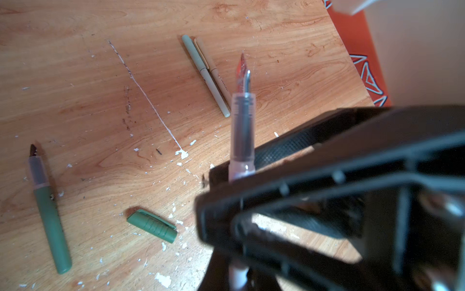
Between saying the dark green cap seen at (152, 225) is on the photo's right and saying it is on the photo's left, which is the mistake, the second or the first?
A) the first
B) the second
A) the first
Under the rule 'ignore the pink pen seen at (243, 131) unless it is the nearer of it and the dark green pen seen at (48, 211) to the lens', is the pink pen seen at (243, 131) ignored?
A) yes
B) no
B) no
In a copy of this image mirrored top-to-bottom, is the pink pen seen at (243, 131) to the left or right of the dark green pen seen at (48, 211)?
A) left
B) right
B) right
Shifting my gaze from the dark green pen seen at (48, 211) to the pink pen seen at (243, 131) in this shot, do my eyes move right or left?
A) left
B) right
B) right
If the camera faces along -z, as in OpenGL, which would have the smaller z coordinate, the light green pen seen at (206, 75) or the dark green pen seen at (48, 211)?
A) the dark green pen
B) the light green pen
B) the light green pen
